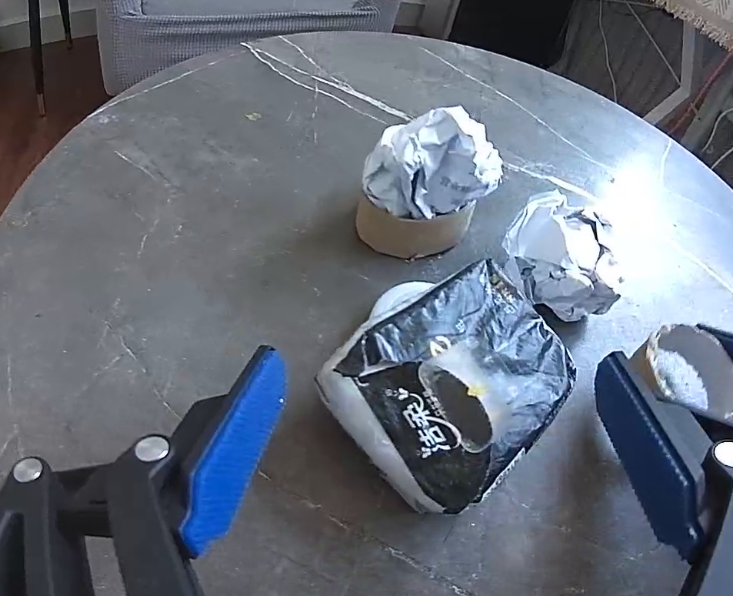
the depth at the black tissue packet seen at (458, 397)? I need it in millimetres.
124 millimeters.
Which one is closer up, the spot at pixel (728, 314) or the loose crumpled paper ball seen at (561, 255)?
The loose crumpled paper ball seen at (561, 255).
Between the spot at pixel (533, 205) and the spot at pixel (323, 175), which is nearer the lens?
The spot at pixel (533, 205).
